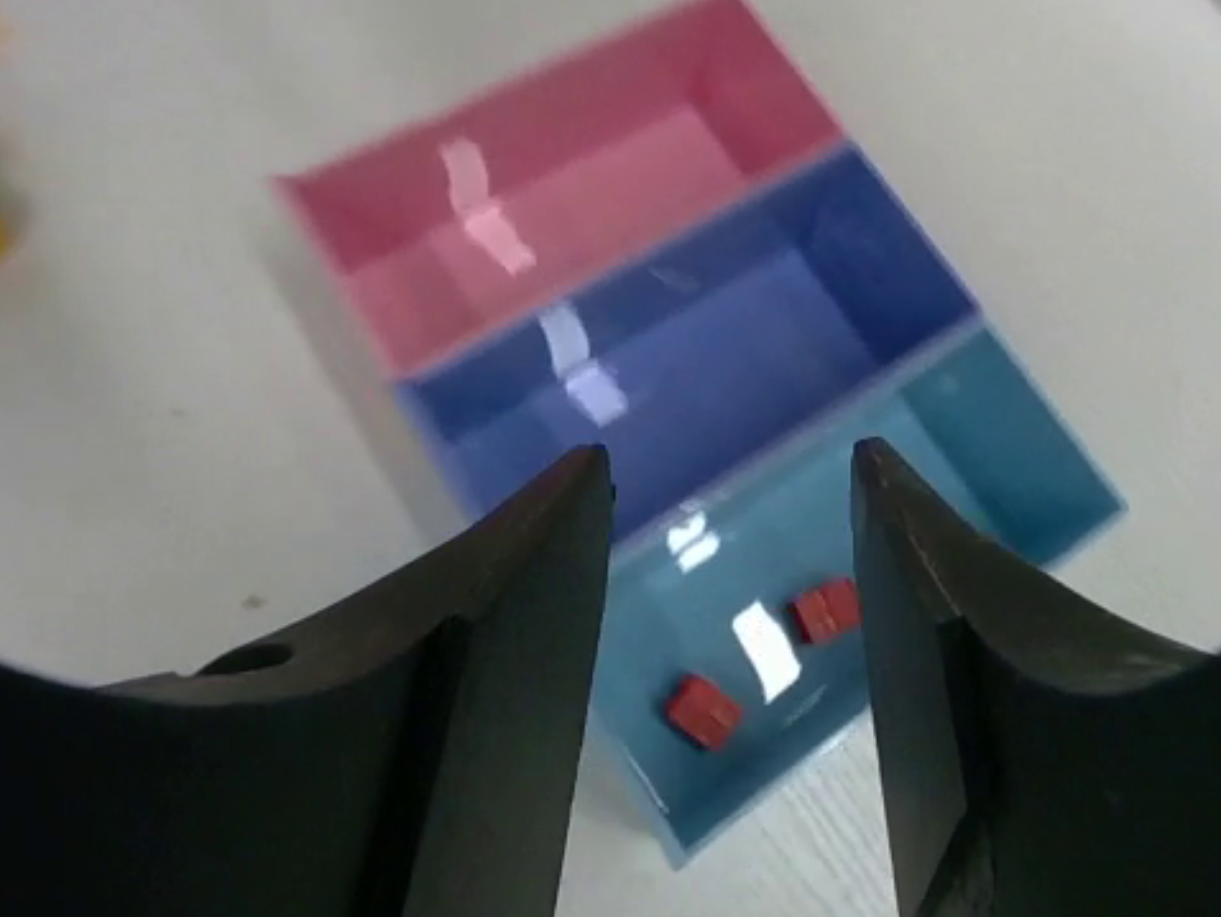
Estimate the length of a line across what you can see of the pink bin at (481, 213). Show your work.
Physical span ≈ 17.5 cm
Opposite edges: (341, 280), (782, 59)
Apparent span = √((782 − 341)² + (280 − 59)²) = 493 px
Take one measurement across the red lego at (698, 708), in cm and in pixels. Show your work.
Physical span ≈ 2.0 cm
Opposite edges: (678, 692), (730, 734)
Apparent span = √((730 − 678)² + (734 − 692)²) = 67 px
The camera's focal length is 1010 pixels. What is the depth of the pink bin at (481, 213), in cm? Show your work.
Depth = focal length × physical span ÷ apparent span = 1010 × 17.5 ÷ 493 = 35.9 cm
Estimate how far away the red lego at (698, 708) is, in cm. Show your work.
Depth = focal length × physical span ÷ apparent span = 1010 × 2.0 ÷ 67 = 30.1 cm
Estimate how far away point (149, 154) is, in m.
0.37
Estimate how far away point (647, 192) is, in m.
0.39
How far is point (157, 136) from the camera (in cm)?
37.0
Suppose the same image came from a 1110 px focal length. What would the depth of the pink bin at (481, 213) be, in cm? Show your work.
Depth = focal length × physical span ÷ apparent span = 1110 × 17.5 ÷ 493 = 39.4 cm
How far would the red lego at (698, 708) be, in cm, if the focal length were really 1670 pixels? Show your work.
Depth = focal length × physical span ÷ apparent span = 1670 × 2.0 ÷ 67 = 49.9 cm
